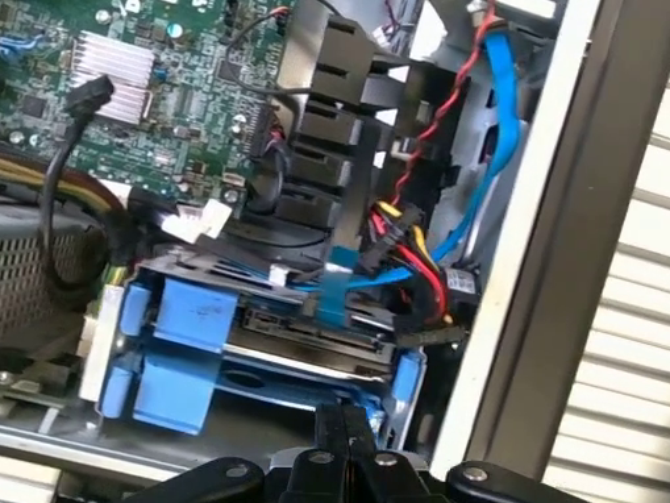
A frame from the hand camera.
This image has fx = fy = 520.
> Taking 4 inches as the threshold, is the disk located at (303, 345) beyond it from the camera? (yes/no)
Yes
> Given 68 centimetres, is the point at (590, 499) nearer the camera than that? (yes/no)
Yes
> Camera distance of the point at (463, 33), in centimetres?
23.0 centimetres
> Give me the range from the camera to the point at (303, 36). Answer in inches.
13.1 inches
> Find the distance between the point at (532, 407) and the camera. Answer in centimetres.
19.0 centimetres
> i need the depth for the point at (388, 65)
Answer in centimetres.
25.2 centimetres
